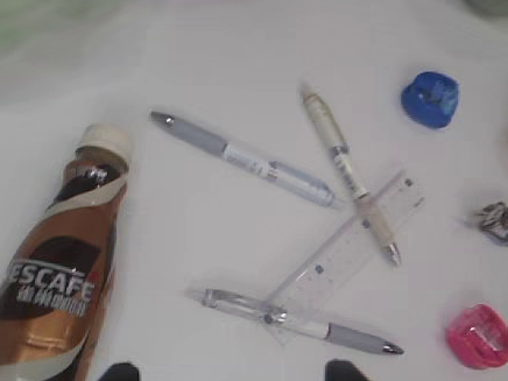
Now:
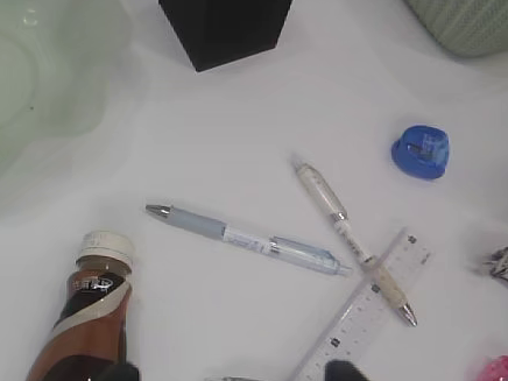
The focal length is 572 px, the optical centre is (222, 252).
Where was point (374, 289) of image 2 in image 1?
[364, 225]
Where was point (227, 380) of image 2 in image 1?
[209, 291]
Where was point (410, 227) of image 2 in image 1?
[408, 170]
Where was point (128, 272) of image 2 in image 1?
[125, 170]
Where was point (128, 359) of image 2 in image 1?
[116, 255]
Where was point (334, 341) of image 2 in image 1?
[319, 268]
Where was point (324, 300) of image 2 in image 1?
[314, 229]
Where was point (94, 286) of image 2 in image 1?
[91, 173]
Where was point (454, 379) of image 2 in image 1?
[430, 320]
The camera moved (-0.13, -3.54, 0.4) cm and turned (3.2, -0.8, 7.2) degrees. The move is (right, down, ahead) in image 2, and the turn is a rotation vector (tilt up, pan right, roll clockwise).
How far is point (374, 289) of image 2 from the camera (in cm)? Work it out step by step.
Same point in image 1: (364, 225)
Lens distortion: small
Corrected for the turn = (364, 225) rotated by (-3.2, 0.8, -7.2) degrees = (370, 239)
Disparity in y = 239 − 289 = -50 px
Pixels from centre = 239 − 252 = -13 px
Depth = (focal length × move down − pixels from centre × move ahead) ÷ disparity = (572 × (-3.54) − (-13) × 0.4) ÷ (-50) = (-2024.88 − (-5.2)) ÷ (-50) = -2019.68 ÷ (-50) = 40.4 cm
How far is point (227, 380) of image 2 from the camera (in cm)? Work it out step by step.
Same point in image 1: (209, 291)
Lens distortion: small
Corrected for the turn = (209, 291) rotated by (-3.2, 0.8, -7.2) degrees = (224, 324)
Disparity in y = 324 − 380 = -56 px
Pixels from centre = 324 − 252 = 72 px
Depth = (focal length × move down − pixels from centre × move ahead) ÷ disparity = (572 × (-3.54) − 72 × 0.4) ÷ (-56) = (-2024.88 − 28.8) ÷ (-56) = -2053.68 ÷ (-56) = 36.7 cm
